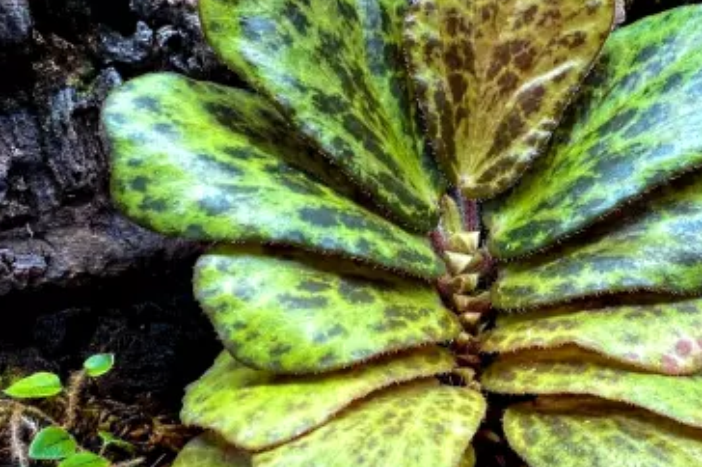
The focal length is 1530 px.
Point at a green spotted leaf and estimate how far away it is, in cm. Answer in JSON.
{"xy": [238, 174], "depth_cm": 30.8}
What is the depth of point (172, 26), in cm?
35.3
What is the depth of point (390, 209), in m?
0.327
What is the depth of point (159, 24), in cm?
35.3
